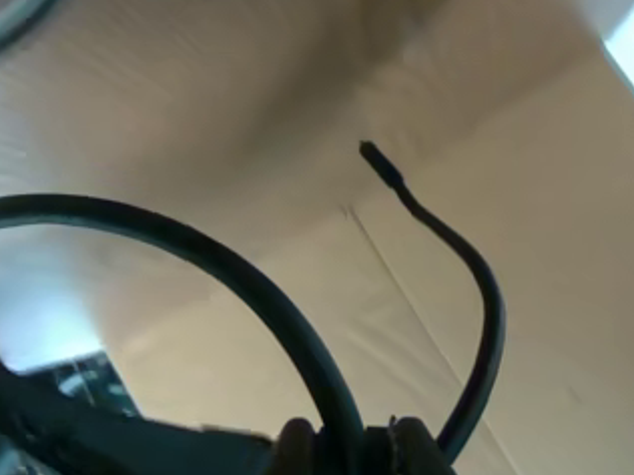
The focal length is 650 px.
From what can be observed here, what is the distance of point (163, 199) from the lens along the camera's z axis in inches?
17.21

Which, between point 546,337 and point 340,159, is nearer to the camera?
point 340,159

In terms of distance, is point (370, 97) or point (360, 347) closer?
point (370, 97)

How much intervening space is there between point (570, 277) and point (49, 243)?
66.8 cm

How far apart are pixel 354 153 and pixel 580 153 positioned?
0.386 m

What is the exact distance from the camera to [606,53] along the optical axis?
851 mm

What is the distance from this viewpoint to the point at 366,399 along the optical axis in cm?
89.5

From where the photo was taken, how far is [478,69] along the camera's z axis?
0.592 meters

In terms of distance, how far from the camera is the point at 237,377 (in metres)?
0.929

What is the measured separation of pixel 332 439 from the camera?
0.286 feet

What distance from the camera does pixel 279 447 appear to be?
0.267 feet

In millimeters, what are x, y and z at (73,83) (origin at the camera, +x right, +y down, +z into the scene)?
(-90, -57, 244)

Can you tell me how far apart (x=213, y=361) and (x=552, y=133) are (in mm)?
566

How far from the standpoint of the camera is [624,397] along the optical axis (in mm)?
834

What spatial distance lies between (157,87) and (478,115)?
0.618 meters

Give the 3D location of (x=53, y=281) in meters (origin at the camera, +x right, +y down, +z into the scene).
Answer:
(-0.195, 0.032, 0.493)

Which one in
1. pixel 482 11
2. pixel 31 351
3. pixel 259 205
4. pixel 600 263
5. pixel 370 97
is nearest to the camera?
pixel 482 11
